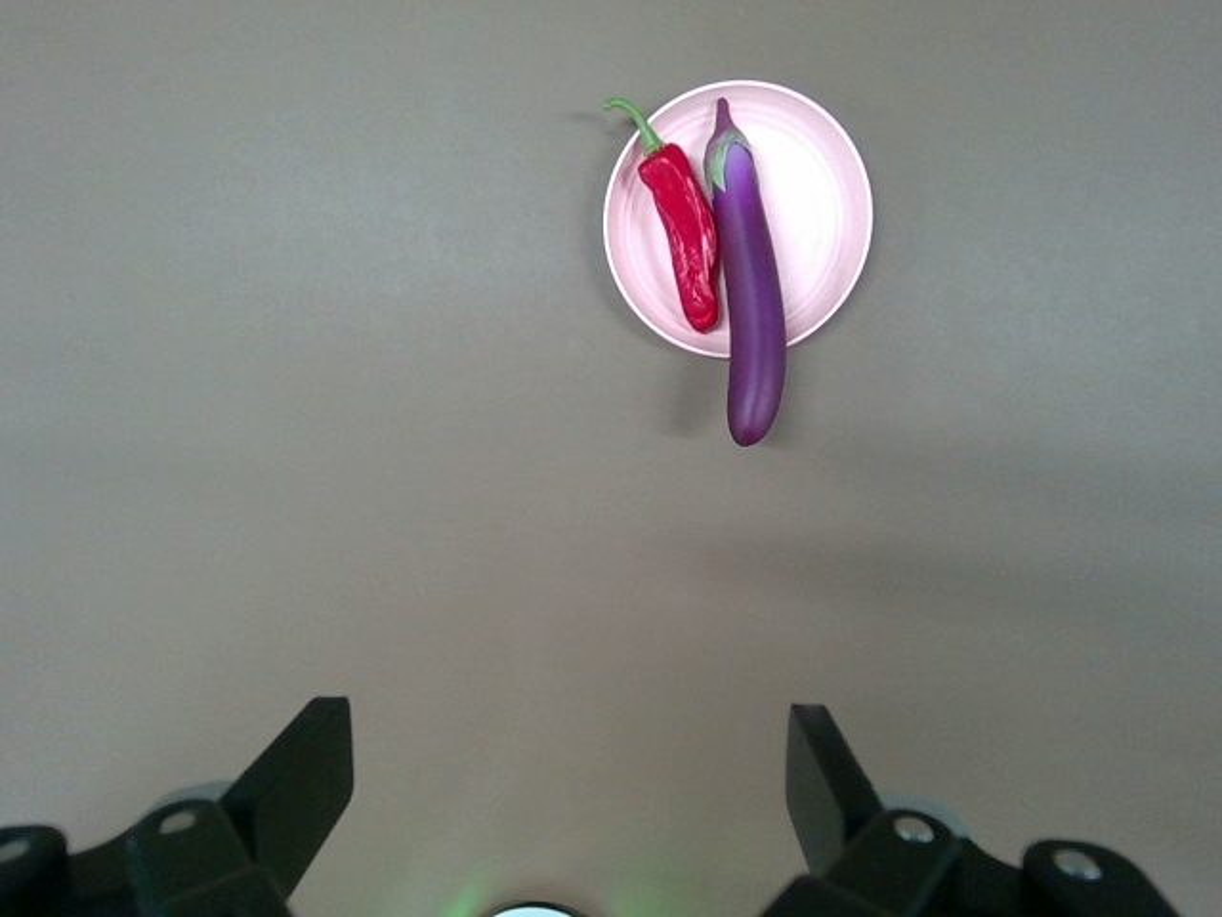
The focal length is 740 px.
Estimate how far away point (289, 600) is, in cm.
65.1
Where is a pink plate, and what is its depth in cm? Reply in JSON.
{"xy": [821, 172], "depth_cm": 55.0}
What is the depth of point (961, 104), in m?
0.546
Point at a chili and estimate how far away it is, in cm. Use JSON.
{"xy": [684, 239], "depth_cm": 53.8}
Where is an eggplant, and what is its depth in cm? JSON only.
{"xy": [751, 287], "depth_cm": 52.1}
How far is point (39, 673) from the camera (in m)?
0.677
